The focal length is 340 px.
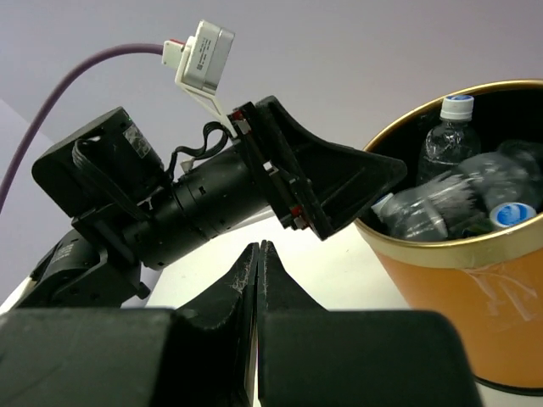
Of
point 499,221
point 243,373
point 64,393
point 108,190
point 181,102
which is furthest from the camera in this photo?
point 181,102

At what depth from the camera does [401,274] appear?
1.029ft

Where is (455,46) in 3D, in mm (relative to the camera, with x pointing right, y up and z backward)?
(322, 283, -587)

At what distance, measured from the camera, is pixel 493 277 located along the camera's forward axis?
0.834 feet

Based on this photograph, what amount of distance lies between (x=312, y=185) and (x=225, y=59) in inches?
3.92

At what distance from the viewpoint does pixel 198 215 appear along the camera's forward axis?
24.3cm

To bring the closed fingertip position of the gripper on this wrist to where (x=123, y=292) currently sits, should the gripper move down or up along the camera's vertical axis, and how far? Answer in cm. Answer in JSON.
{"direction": "down", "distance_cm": 4.3}

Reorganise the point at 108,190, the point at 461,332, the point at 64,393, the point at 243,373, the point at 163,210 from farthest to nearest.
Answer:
the point at 461,332, the point at 163,210, the point at 108,190, the point at 243,373, the point at 64,393

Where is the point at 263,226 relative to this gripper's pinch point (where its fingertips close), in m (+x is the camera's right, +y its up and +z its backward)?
(-0.021, -0.036, -0.743)

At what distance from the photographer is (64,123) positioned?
2.857 feet

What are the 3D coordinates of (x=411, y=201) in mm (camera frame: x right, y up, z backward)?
(137, 5, -329)

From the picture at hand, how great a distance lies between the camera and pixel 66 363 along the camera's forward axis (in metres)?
0.031

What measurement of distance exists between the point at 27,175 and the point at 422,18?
3.124ft

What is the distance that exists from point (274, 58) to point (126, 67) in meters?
0.332

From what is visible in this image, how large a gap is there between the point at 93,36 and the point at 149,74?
0.131m

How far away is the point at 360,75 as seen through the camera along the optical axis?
0.656m

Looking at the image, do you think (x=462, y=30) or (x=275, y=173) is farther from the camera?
(x=462, y=30)

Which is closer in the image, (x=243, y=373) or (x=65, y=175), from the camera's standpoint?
(x=243, y=373)

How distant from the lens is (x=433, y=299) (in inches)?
12.03

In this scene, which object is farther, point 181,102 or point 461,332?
point 181,102

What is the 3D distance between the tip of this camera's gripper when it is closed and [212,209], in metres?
0.104

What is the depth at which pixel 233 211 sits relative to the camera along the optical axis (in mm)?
249

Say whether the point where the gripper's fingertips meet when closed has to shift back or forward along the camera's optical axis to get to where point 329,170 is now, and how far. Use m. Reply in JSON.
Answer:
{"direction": "forward", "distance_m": 0.079}

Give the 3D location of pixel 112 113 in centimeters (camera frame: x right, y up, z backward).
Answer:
(-10.1, 5.8, -21.0)

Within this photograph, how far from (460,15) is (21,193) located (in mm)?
1014

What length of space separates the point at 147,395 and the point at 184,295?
0.907 meters

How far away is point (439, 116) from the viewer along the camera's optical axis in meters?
0.384
